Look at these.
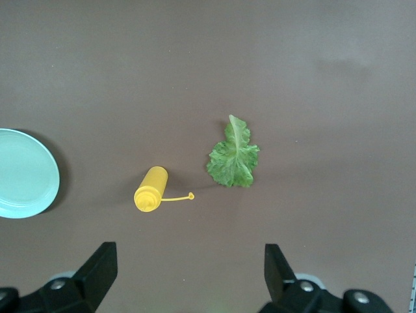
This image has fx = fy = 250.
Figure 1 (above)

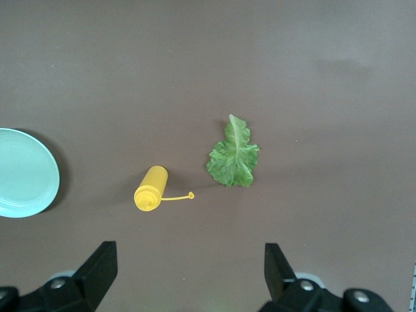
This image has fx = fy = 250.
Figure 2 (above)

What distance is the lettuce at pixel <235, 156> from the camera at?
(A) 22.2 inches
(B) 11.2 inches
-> (A) 22.2 inches
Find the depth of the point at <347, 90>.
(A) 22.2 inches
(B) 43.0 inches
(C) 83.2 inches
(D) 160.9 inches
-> (A) 22.2 inches
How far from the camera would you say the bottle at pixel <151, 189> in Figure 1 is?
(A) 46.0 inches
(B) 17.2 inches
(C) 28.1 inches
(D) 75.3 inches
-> (B) 17.2 inches
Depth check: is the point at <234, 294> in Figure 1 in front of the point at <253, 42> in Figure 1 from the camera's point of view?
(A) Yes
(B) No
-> (B) No
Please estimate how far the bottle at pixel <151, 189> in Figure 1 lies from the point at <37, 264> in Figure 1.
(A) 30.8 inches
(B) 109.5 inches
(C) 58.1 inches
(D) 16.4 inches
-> (D) 16.4 inches
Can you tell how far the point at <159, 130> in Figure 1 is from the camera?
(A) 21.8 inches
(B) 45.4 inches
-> (A) 21.8 inches
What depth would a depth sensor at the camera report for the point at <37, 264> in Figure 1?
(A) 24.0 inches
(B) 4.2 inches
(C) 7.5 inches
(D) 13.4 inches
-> (A) 24.0 inches
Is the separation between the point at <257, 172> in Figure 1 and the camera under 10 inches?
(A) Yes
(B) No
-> (B) No
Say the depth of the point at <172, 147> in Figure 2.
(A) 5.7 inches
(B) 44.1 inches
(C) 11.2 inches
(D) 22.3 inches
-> (D) 22.3 inches
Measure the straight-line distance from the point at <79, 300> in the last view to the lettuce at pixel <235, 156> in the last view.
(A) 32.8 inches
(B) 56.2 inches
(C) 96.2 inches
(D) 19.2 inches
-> (D) 19.2 inches
